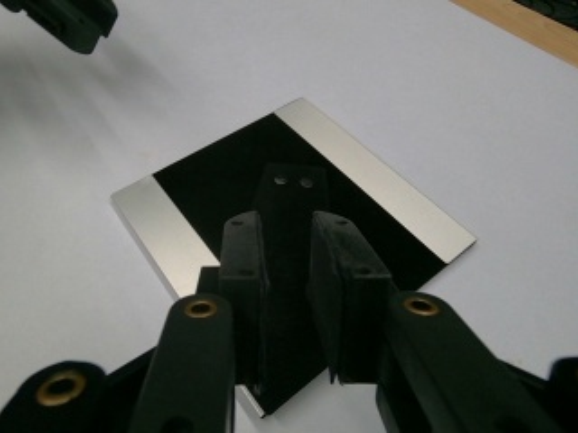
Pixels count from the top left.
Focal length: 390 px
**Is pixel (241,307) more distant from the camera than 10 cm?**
no

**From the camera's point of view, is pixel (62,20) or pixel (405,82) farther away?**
pixel (405,82)

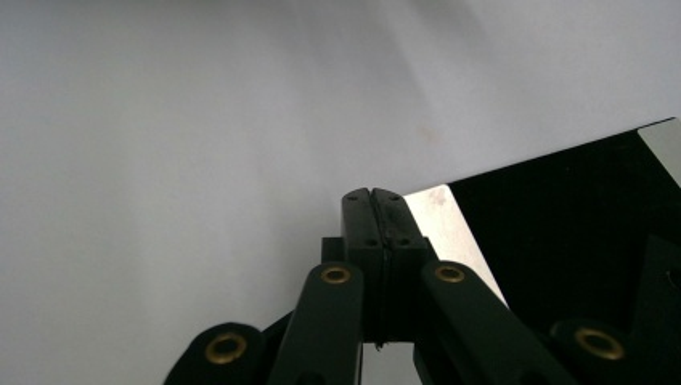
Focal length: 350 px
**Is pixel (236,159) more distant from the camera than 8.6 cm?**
yes

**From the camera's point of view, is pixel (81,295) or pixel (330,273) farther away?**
pixel (81,295)

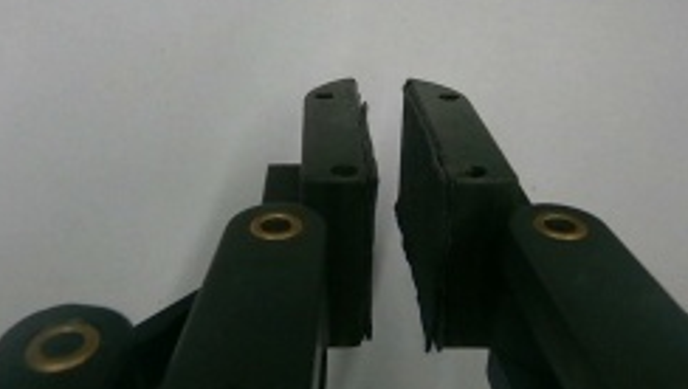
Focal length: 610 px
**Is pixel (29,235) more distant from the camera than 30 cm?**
no

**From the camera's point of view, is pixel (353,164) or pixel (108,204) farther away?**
pixel (108,204)

